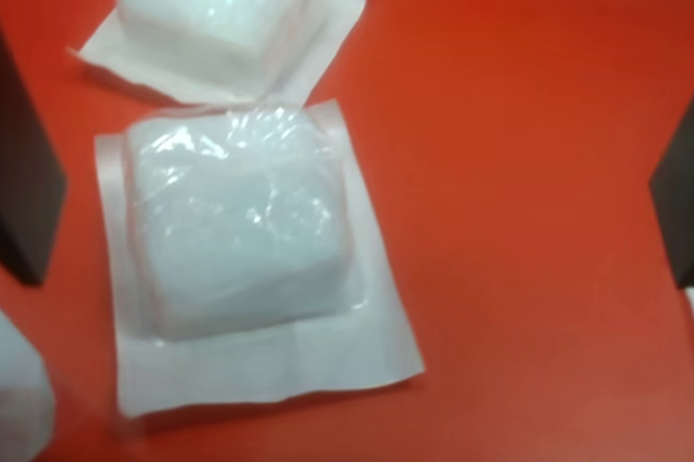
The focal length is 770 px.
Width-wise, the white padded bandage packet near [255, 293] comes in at 7 centimetres.
